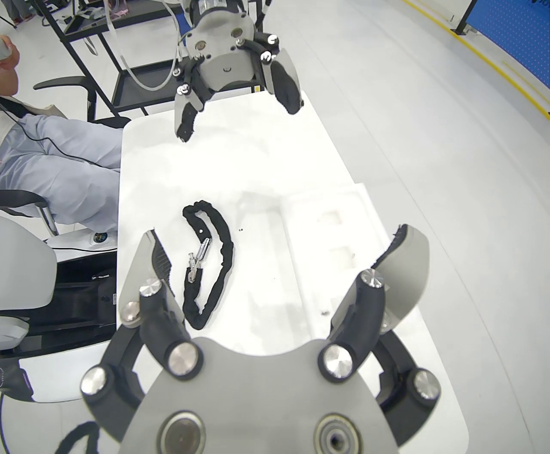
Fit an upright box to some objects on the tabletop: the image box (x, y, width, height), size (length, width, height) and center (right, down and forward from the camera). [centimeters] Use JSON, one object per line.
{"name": "black chain lock", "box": [183, 200, 51, 130], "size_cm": [26.5, 10.7, 2.2], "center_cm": [-14.0, 6.7, 44.1]}

